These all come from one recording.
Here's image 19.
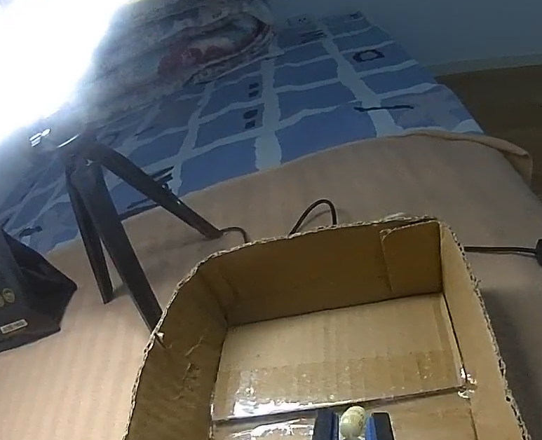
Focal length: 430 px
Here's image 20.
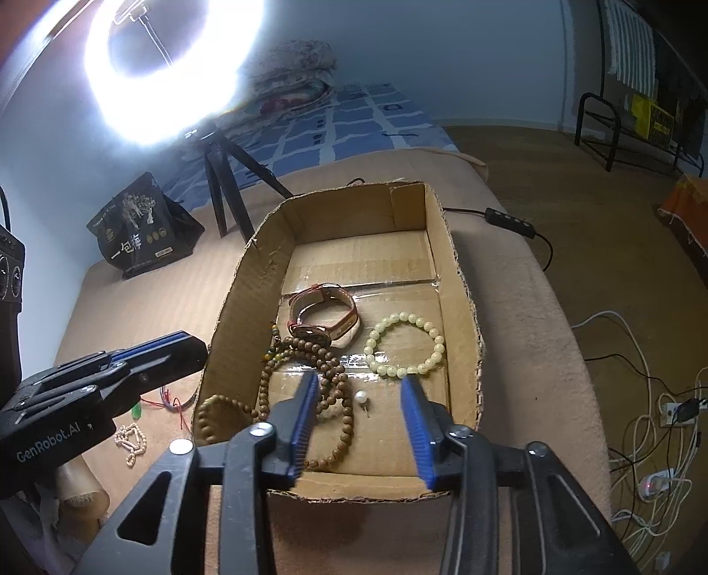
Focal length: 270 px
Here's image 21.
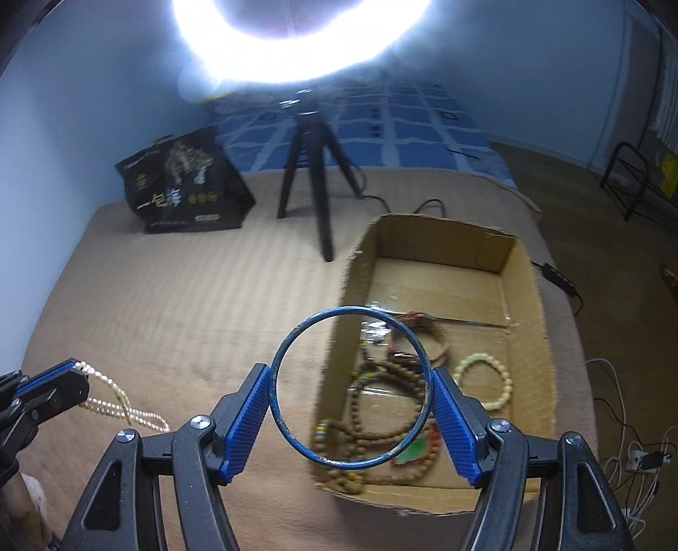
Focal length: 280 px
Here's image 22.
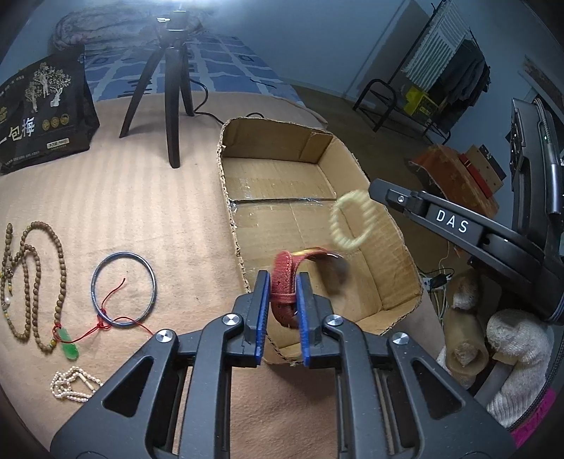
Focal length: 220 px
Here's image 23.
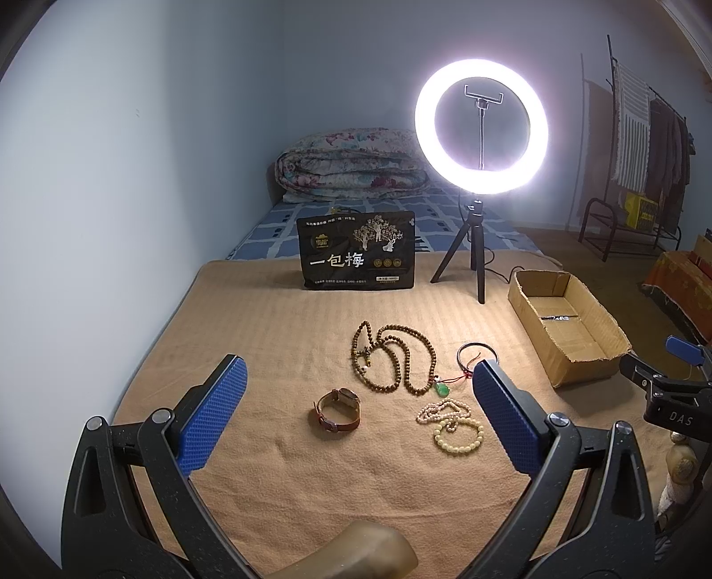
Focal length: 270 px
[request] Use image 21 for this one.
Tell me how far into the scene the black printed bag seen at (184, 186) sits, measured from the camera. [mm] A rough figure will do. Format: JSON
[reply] {"result_mm": 368}
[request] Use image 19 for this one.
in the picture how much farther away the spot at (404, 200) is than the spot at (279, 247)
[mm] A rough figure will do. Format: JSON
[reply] {"result_mm": 101}
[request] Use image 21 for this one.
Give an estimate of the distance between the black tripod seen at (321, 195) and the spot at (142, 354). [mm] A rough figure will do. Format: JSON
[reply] {"result_mm": 299}
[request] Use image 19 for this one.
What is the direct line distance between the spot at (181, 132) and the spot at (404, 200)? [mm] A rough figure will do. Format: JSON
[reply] {"result_mm": 511}
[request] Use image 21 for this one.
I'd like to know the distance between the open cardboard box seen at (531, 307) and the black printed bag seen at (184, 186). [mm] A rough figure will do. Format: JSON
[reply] {"result_mm": 482}
